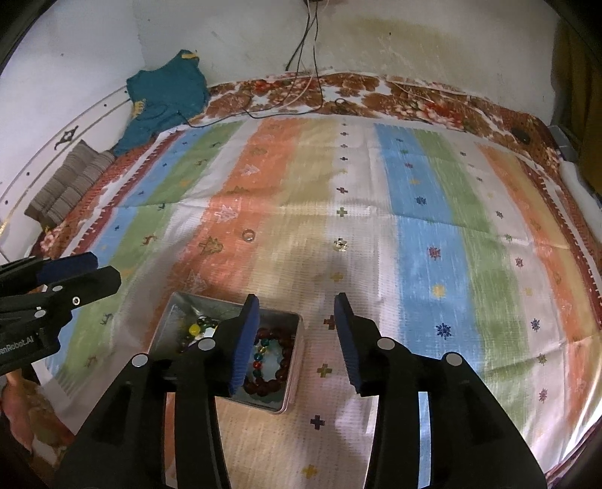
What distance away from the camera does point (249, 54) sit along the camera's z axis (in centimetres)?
73.7

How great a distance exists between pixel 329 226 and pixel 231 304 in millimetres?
187

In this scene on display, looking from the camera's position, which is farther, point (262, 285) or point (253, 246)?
point (253, 246)

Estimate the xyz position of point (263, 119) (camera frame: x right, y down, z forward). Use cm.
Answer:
(-11.0, -38.0, 61.4)

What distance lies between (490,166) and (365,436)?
0.66m

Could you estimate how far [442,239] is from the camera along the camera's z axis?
0.30 meters

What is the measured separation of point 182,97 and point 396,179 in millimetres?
887

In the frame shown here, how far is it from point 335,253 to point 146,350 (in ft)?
0.92

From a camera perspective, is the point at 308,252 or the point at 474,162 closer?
the point at 308,252

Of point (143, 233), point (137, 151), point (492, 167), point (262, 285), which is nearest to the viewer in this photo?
point (262, 285)

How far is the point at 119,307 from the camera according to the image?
26.1 cm

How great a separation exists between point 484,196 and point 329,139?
0.38m

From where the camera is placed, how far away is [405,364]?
0.218 ft

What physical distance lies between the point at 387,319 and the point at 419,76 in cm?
96.6

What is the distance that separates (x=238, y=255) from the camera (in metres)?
0.32

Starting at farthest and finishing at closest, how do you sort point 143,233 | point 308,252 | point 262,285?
point 143,233 > point 308,252 > point 262,285

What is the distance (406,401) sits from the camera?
0.167 ft

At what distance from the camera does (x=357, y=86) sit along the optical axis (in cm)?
69.6

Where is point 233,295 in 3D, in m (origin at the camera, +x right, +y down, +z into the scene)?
(-0.086, 0.063, 0.283)

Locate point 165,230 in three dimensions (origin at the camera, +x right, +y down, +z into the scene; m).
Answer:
(-0.240, -0.028, 0.361)

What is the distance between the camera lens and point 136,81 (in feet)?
2.30

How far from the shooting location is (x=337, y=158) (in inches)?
17.76

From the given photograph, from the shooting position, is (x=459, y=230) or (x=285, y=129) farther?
(x=285, y=129)
